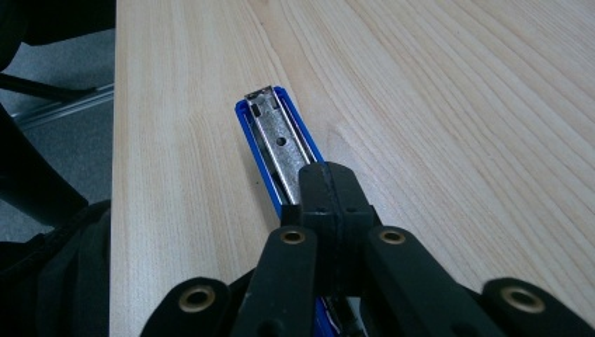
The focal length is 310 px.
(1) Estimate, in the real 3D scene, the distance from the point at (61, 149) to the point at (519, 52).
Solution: 132.3 cm
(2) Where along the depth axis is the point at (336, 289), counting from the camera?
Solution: 7.8 cm
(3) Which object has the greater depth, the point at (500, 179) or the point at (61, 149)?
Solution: the point at (61, 149)
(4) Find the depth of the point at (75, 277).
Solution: 22.9 cm
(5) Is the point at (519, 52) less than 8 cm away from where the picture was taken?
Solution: no
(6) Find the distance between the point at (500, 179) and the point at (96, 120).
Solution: 131.2 cm
